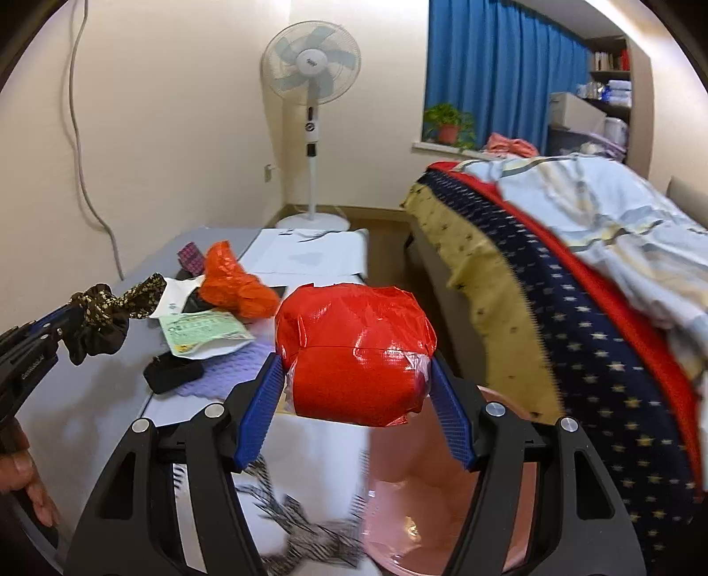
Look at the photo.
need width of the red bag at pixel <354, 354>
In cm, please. 7 centimetres.
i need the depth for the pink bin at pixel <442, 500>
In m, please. 0.39 metres.
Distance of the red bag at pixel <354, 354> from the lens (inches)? 4 inches.
